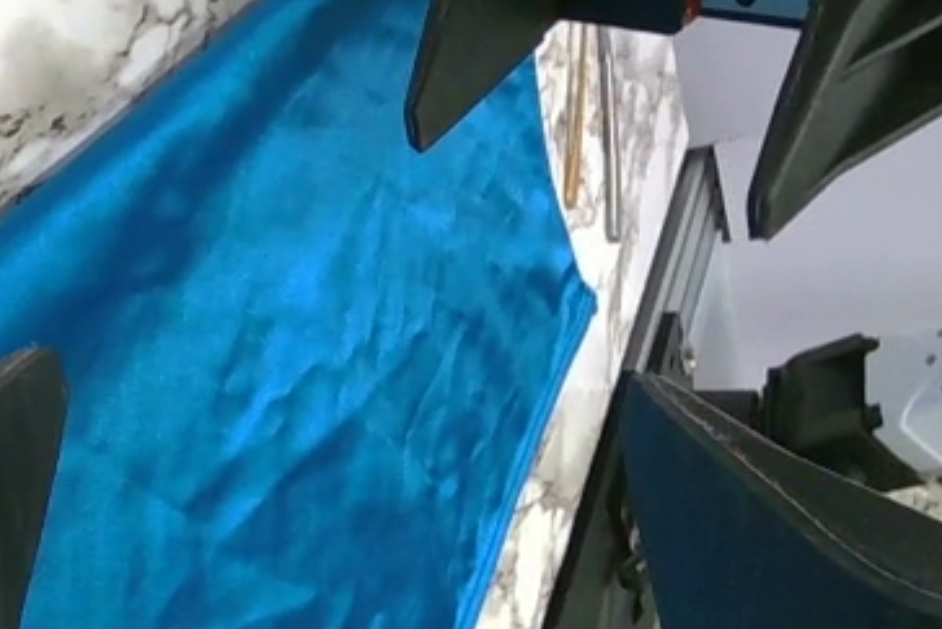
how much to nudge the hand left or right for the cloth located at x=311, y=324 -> left by 1.3 centimeters
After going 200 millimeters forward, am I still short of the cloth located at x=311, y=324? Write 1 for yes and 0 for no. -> 0
